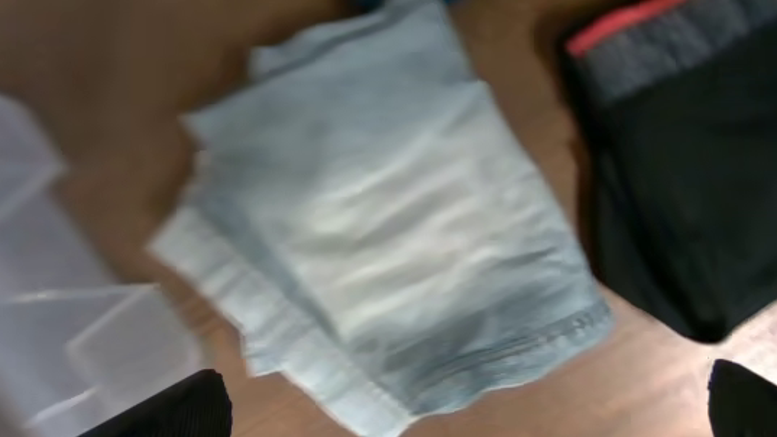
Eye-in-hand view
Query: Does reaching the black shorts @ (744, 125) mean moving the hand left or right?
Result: right
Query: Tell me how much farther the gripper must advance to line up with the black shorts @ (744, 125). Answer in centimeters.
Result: 21.0 cm
